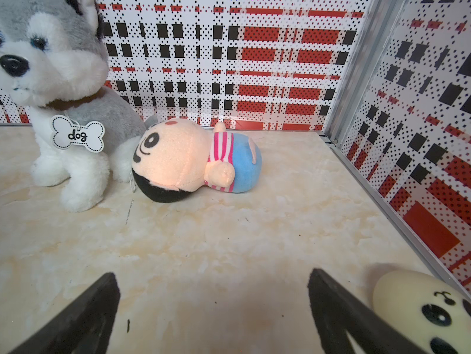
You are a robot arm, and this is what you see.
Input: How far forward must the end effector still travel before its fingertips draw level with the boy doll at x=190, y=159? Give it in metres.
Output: 0.157 m in the pointing direction.
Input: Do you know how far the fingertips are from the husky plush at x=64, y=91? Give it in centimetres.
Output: approx 23.6 cm
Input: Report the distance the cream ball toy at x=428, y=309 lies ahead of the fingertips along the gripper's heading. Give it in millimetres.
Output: About 30 mm.
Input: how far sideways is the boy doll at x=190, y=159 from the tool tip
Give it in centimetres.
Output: Close to 2.7 cm left.
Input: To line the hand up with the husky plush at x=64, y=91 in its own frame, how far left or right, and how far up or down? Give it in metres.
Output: The sideways and vertical offset from the gripper's axis to the husky plush at x=64, y=91 is 0.159 m left and 0.067 m up.
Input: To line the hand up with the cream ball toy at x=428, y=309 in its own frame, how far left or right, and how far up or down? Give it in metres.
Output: The gripper should go 0.164 m right and 0.065 m down.
